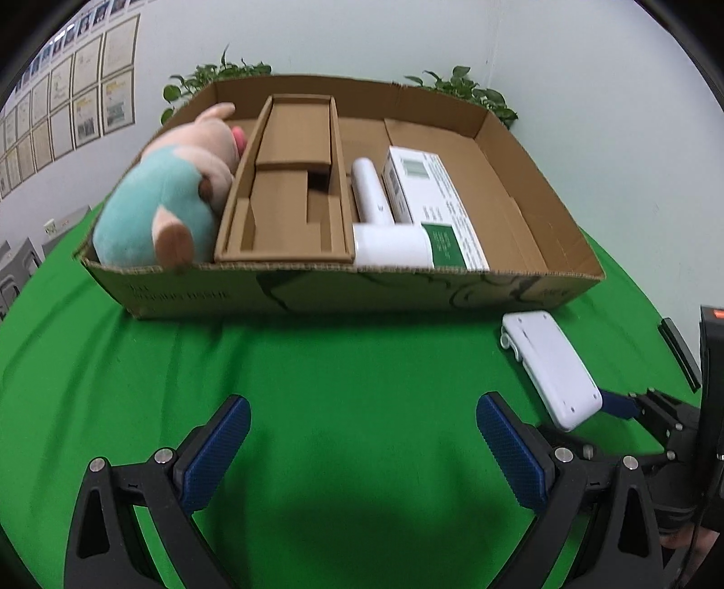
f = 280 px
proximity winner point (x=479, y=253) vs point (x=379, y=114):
point (x=479, y=253)
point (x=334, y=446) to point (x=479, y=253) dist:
205 mm
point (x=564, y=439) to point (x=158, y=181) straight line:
296 mm
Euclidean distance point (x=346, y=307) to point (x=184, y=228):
127 mm
